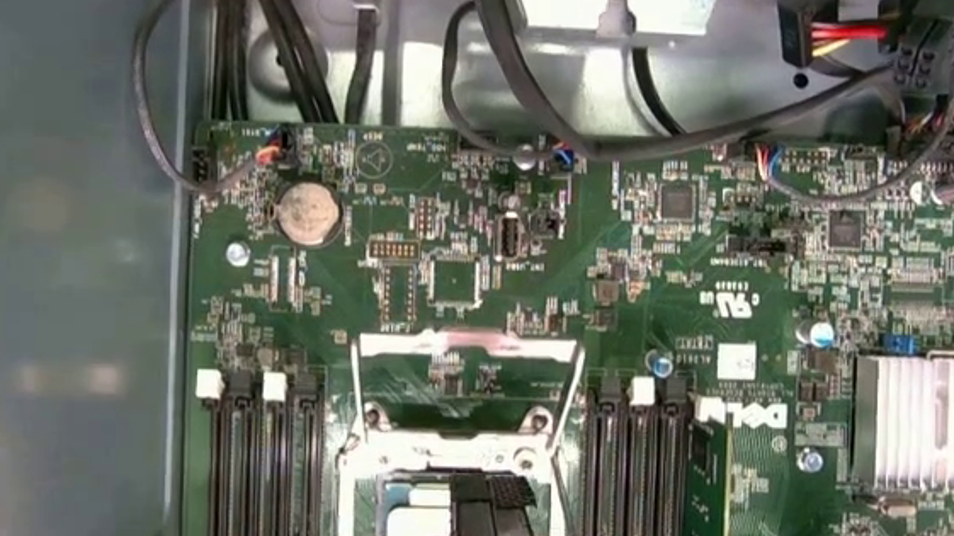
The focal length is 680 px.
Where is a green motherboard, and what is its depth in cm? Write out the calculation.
Location: (395, 281)
Edge pixels: (189, 366), (854, 366)
Size in the image = 854 − 189 = 665 px
Actual size ≈ 22.5 cm
Distance from the camera = focal length × actual size ÷ size in the image = 680 × 22.5 ÷ 665 = 23.0 cm
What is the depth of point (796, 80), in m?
0.24
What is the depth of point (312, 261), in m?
0.22
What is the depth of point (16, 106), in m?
0.13
